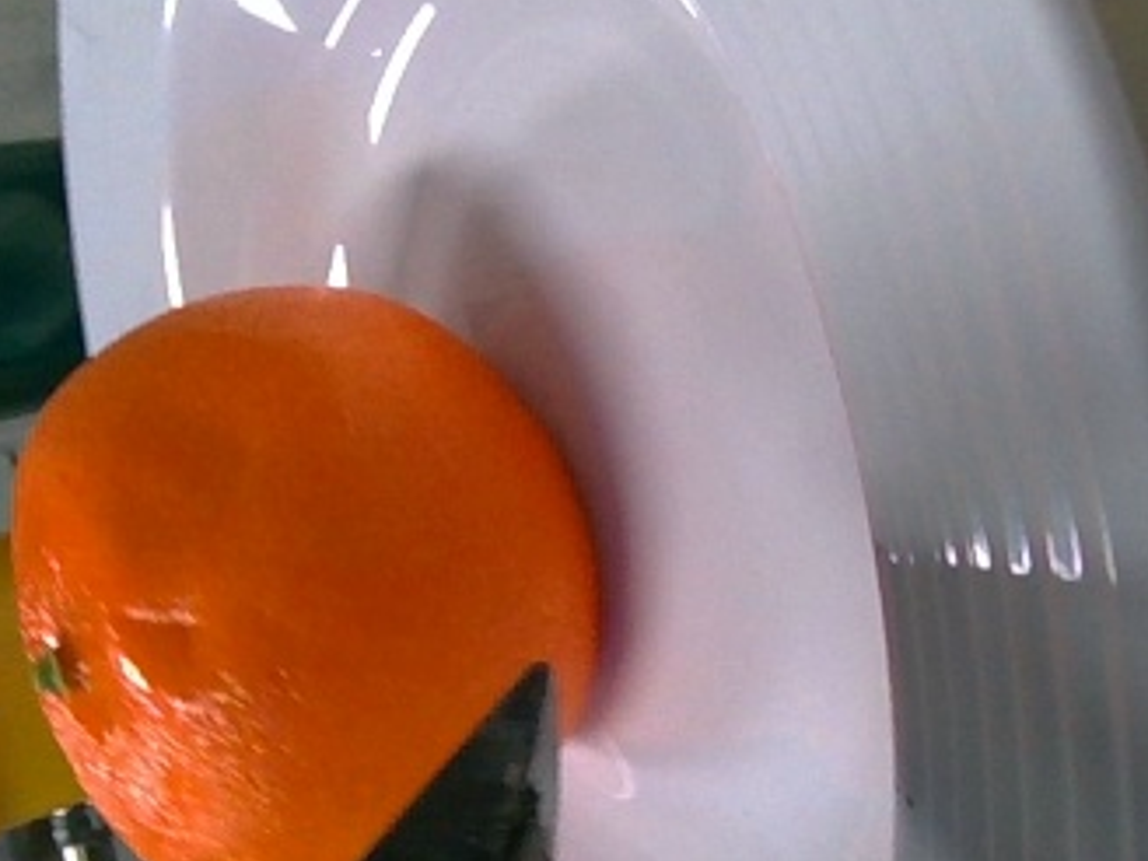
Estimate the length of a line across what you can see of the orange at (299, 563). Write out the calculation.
True span ≈ 6.5 cm
Endpoints: (58, 736), (524, 402)
Apparent span = √((524 - 58)² + (736 - 402)²) = 573 px
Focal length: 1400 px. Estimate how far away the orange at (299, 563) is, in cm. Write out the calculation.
Distance from the camera = focal length · true span / apparent span = 1400 · 6.5 / 573 = 15.9 cm
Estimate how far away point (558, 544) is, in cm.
16.3
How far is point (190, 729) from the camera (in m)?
0.144
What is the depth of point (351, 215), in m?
0.200
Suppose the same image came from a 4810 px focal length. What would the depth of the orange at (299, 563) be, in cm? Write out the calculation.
Distance from the camera = focal length · true span / apparent span = 4810 · 6.5 / 573 = 54.6 cm
